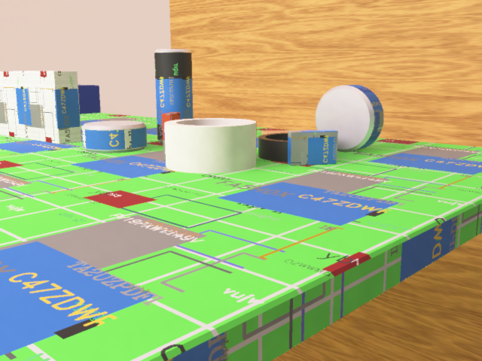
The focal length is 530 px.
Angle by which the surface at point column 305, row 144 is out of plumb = 0 degrees
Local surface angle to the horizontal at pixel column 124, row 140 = 90 degrees
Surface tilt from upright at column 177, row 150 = 0 degrees
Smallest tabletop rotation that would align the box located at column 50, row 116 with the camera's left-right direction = 40 degrees
